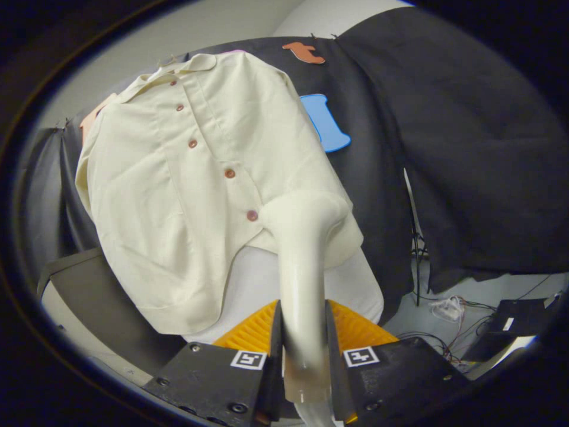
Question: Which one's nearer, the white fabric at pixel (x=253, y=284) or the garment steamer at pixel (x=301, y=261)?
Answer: the garment steamer

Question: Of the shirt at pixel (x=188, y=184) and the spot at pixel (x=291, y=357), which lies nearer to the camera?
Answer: the spot at pixel (x=291, y=357)

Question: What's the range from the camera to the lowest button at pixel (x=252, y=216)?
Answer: about 0.265 m

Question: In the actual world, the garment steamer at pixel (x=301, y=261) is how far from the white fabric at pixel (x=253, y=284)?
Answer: about 0.152 m

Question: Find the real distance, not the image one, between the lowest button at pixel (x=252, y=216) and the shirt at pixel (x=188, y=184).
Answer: about 0.112 m

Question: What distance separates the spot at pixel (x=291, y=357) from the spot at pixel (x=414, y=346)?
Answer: about 0.082 m

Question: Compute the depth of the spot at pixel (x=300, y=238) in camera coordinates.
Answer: about 0.148 m

